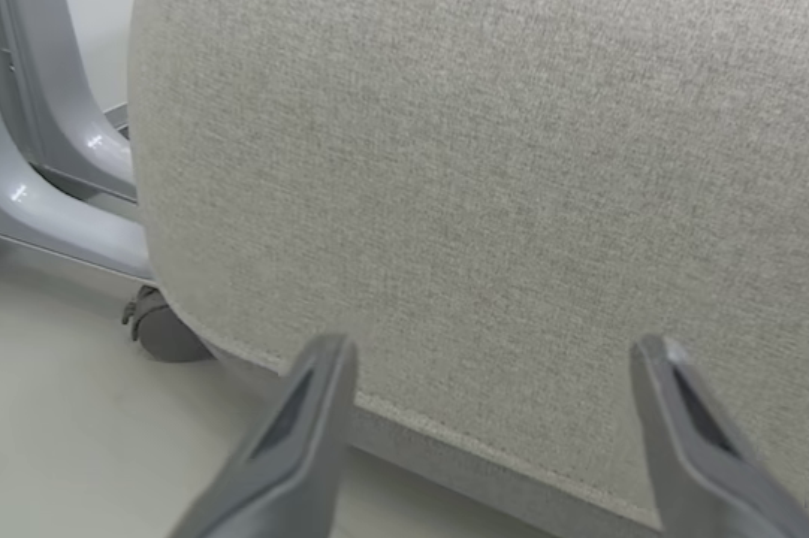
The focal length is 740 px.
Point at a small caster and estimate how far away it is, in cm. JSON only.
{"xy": [162, 341], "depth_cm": 49.6}
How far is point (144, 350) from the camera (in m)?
0.510
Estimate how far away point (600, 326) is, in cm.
26.6
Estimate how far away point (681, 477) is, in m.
0.078
